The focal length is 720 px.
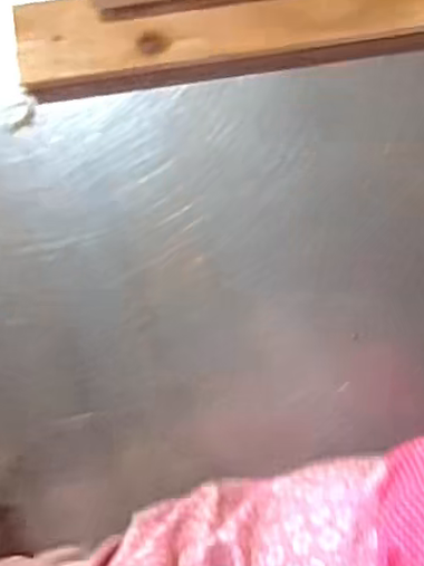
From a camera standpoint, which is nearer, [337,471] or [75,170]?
[337,471]

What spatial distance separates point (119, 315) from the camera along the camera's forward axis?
52.9 cm

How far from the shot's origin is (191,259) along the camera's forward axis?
522mm

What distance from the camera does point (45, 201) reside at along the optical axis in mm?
522

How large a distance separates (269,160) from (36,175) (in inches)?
6.55

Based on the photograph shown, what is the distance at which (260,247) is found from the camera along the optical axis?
515 millimetres

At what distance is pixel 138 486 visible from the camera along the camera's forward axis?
51.7cm

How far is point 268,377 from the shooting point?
1.673 feet

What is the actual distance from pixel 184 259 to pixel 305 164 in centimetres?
11.0

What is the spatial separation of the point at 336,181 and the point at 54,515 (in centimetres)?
29.2

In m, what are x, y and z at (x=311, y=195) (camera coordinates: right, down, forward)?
(0.072, -0.063, 0.507)

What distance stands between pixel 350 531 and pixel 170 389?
0.208 metres

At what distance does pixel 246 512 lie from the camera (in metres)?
0.369

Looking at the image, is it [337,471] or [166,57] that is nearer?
[337,471]

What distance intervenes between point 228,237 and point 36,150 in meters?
0.150

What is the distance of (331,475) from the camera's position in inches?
14.52

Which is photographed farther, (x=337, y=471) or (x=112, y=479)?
(x=112, y=479)

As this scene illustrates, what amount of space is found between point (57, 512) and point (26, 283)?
0.153 meters

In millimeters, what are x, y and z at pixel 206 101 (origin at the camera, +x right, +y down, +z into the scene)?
(-4, -134, 515)

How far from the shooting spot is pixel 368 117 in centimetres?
49.8

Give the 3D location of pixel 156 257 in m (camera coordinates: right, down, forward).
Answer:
(-0.038, -0.021, 0.525)
